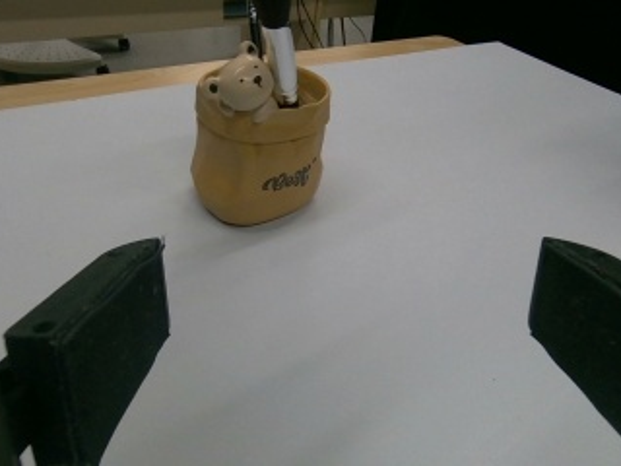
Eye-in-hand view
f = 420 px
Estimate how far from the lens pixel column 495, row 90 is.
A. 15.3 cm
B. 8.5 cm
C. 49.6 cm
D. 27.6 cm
C

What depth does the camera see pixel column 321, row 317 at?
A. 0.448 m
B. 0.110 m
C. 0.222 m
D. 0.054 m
C

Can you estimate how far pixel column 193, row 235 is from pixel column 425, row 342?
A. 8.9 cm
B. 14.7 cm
B

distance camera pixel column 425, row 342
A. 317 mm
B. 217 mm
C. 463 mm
B

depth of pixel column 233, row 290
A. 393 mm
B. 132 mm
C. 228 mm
C

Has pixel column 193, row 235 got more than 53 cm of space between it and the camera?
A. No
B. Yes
A

